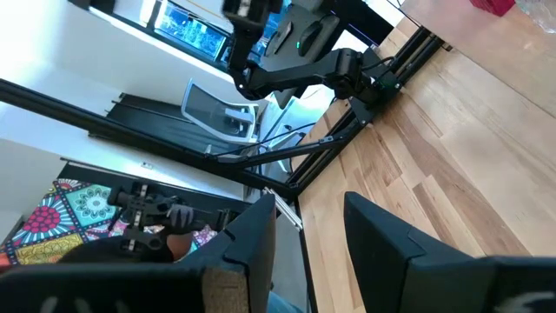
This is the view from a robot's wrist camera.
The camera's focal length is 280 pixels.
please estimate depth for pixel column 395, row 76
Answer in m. 0.622
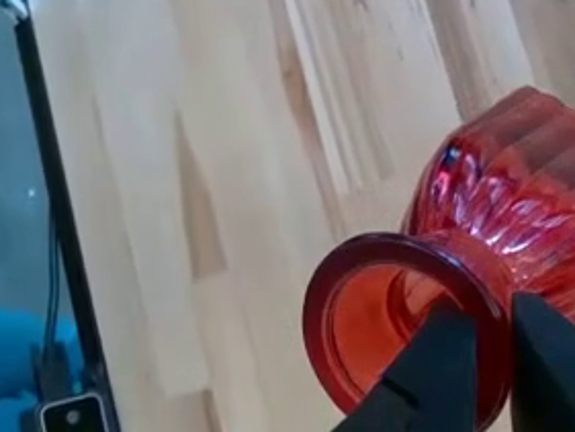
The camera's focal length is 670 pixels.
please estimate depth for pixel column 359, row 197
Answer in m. 0.388
